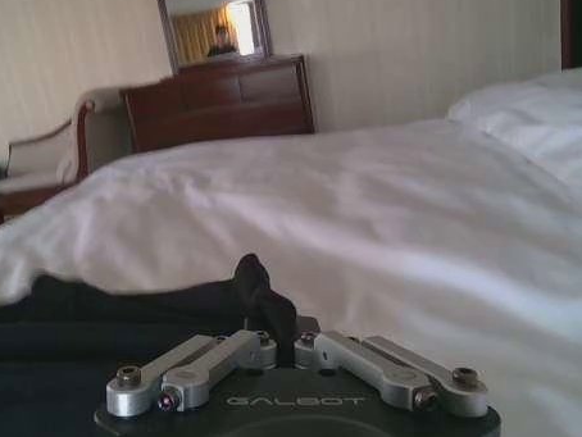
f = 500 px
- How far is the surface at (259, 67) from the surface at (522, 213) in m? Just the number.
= 2.52
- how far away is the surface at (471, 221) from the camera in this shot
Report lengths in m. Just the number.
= 0.59
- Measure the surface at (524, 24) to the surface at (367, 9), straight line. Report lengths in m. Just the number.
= 0.97
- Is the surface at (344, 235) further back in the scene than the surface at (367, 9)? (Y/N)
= N
